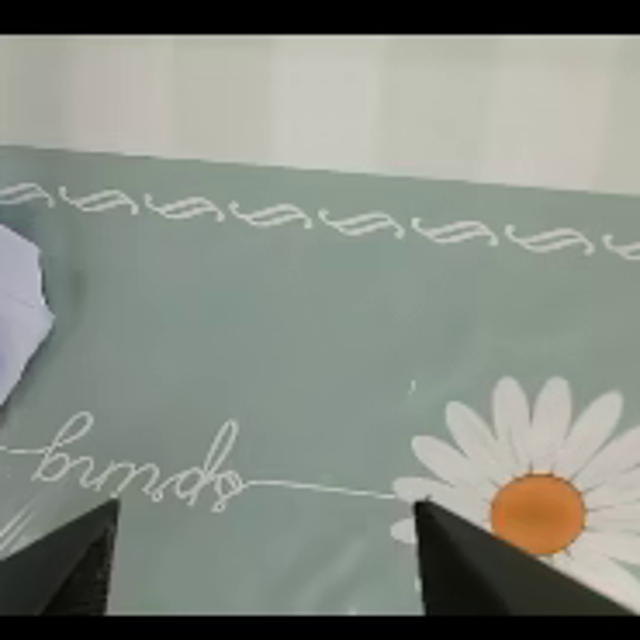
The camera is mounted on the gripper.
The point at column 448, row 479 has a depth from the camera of 339 mm.
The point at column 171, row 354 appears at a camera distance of 335 mm.
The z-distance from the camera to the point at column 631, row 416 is 326 mm.
